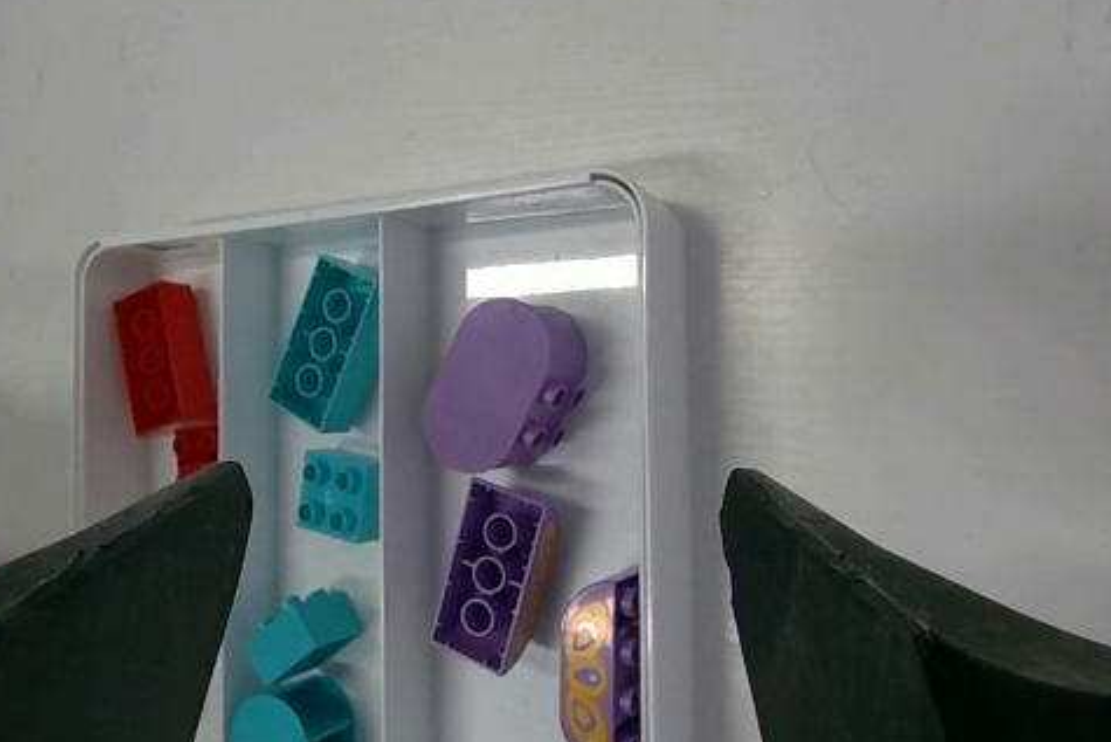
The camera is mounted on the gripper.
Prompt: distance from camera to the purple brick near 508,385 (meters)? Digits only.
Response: 0.314

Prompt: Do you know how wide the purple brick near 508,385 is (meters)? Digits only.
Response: 0.048

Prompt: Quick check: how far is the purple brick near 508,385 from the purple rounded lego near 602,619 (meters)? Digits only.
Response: 0.083

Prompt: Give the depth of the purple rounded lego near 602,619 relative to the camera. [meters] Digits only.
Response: 0.298

